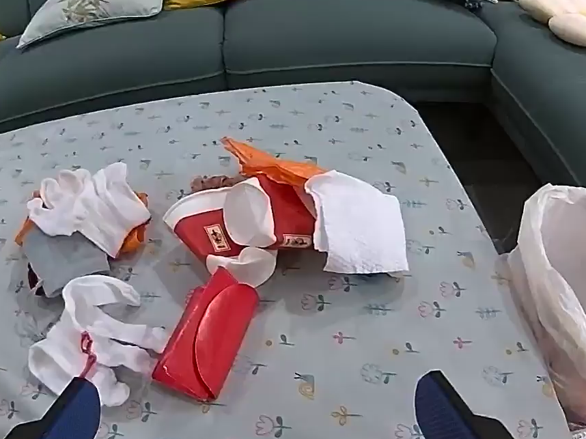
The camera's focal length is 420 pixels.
If this photo were flipped upside down, would the red paper cup appear below the flattened red packet @ <207, 338>? Yes
If the photo were a map with north at the top, would the orange wrapper be north of the flattened red packet @ <207, 338>? Yes
